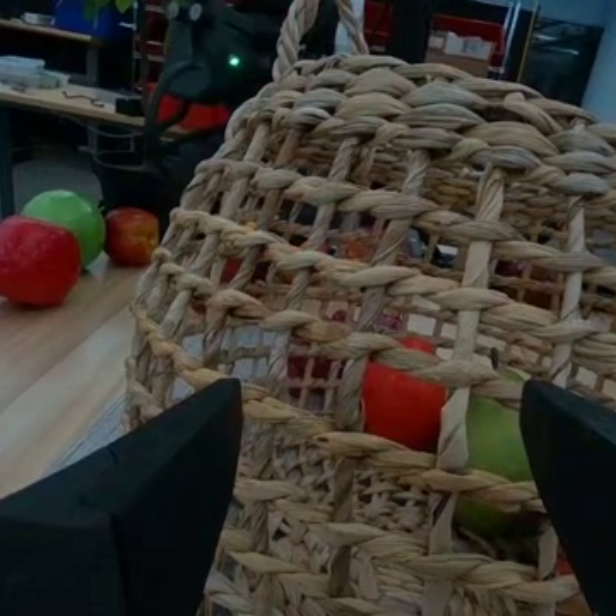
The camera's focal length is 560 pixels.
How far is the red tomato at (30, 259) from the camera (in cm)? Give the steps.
Actual size ≈ 7.3 cm
Opposite edges: (16, 302), (43, 222)
Size in pixels = √((43 − 16)² + (302 − 222)²) = 84 px
Depth = focal length × actual size / size in pixels = 560 × 7.3 / 84 = 48.7 cm
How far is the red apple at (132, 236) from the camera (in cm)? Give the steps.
Actual size ≈ 6.4 cm
Opposite edges: (132, 207), (132, 266)
Size in pixels = 266 − 207 = 59 px
Depth = focal length × actual size / size in pixels = 560 × 6.4 / 59 = 60.7 cm
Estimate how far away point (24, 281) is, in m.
0.471
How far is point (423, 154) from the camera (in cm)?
17.0
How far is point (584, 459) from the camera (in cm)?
8.4
